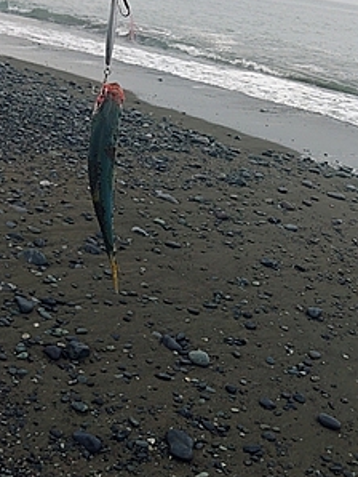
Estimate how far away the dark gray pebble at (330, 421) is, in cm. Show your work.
Endpoints: (317, 416), (340, 428)
Physical span ≈ 19.6 cm
Span in the image = √((340 - 317)² + (428 - 416)²) = 26 px
Focal length ≈ 640 px
Depth = focal length · physical span / span in the image = 640 · 19.6 / 26 = 482.5 cm
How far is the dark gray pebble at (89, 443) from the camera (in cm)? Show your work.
Endpoints: (74, 432), (100, 452)
Physical span ≈ 20.8 cm
Span in the image = √((100 - 74)² + (452 - 432)²) = 33 px
Depth = focal length · physical span / span in the image = 640 · 20.8 / 33 = 403.4 cm
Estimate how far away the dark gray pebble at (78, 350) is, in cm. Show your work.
Endpoints: (64, 350), (90, 350)
Physical span ≈ 19.9 cm
Span in the image = 90 - 64 = 26 px
Depth = focal length · physical span / span in the image = 640 · 19.9 / 26 = 489.8 cm
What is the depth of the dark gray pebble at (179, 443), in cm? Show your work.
Endpoints: (179, 429), (179, 461)
Physical span ≈ 20.9 cm
Span in the image = 461 - 429 = 32 px
Depth = focal length · physical span / span in the image = 640 · 20.9 / 32 = 418.0 cm
